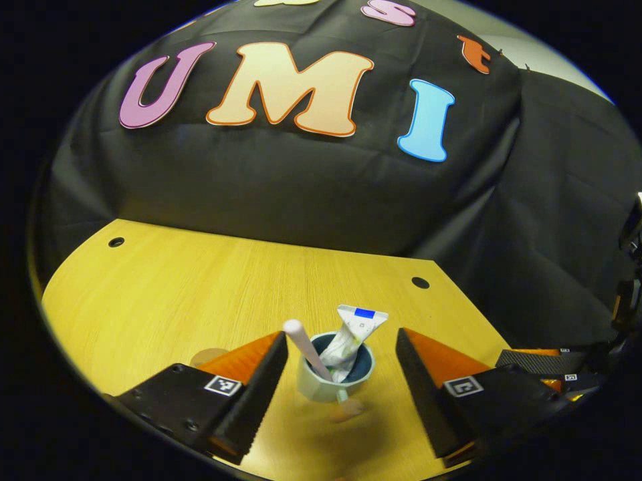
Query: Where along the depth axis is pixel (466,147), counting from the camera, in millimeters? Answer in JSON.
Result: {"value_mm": 501}
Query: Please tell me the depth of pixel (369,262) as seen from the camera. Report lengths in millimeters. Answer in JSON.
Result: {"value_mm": 635}
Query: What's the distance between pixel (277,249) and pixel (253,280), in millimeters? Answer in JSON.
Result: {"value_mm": 151}
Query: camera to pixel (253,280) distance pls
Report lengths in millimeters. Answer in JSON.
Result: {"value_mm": 455}
